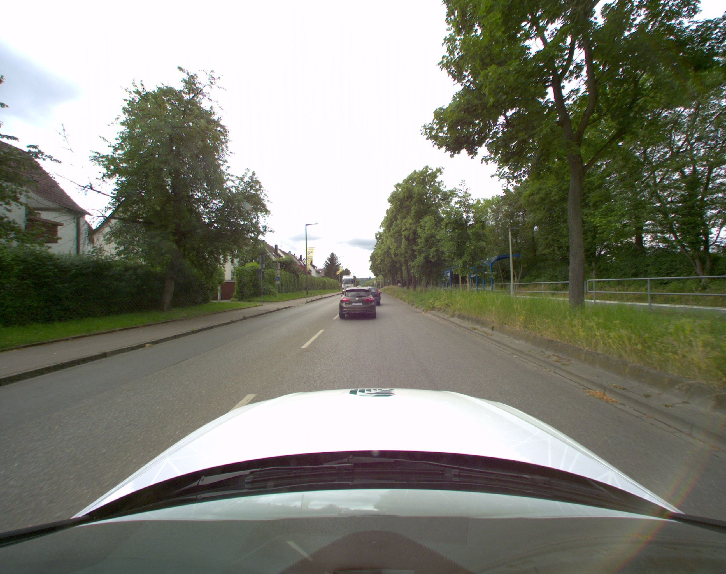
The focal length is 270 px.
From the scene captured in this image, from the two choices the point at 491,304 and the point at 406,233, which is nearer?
the point at 491,304

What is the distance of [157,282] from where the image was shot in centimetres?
1542

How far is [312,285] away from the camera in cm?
5433

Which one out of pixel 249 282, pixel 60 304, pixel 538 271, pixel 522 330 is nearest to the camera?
pixel 522 330

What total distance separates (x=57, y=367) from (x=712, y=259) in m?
31.0

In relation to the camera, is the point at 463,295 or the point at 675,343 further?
the point at 463,295

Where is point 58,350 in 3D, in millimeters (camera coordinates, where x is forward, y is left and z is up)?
(6961, 7930, -1637)

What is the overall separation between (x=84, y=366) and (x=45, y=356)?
4.13 ft

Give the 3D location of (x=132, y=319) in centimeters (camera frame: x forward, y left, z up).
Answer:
(1138, 988, -140)

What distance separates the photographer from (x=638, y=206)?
19.2 meters

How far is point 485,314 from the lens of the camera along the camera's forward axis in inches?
357

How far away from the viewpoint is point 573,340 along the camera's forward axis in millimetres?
5294

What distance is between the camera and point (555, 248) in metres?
26.3

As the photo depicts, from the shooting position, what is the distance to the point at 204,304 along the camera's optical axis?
20303 millimetres

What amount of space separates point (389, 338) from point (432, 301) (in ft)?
26.6

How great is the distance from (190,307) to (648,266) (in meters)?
32.6

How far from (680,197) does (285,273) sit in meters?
36.6

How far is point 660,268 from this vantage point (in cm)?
1904

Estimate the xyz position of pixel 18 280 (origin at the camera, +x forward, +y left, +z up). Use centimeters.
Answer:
(962, 1240, 15)

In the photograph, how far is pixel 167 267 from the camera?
1756 cm

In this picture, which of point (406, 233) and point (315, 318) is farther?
point (406, 233)

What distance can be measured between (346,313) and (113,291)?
37.2 ft

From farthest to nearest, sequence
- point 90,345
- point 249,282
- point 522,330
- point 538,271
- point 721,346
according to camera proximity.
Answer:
point 538,271 → point 249,282 → point 90,345 → point 522,330 → point 721,346
